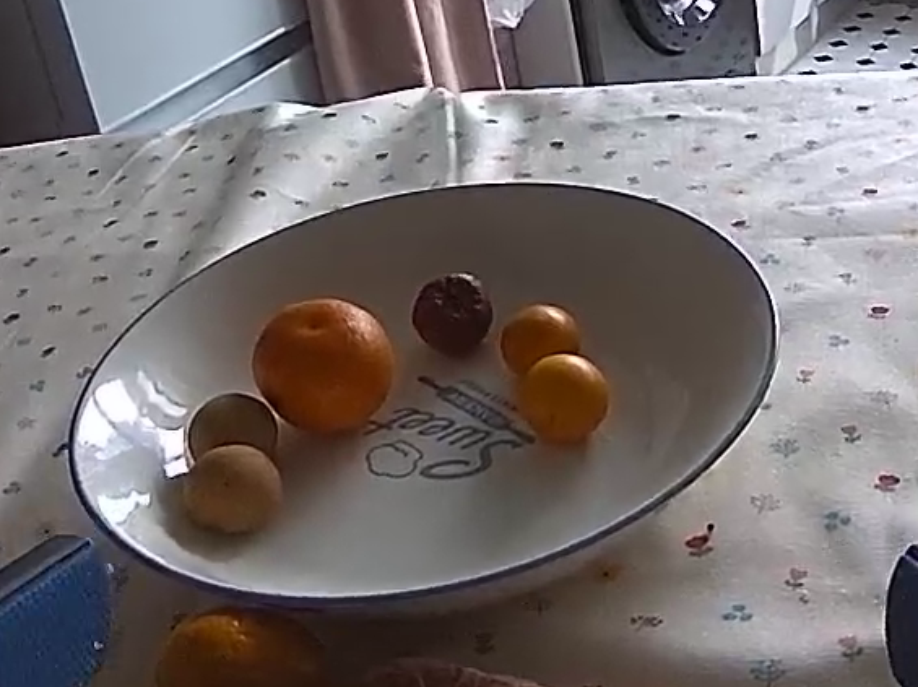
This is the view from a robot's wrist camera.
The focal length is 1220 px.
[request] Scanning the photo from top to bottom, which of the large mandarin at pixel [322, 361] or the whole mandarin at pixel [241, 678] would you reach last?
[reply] the whole mandarin
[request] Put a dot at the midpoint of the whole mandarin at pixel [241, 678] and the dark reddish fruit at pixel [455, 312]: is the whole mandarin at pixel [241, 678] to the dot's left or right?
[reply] left
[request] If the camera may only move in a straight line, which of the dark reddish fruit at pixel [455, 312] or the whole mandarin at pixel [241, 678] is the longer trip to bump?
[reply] the dark reddish fruit
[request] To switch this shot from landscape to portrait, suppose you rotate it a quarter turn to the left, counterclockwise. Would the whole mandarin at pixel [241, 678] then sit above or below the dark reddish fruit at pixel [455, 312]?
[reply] below
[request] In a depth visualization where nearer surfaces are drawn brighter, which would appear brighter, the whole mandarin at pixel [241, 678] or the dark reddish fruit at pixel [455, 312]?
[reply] the whole mandarin
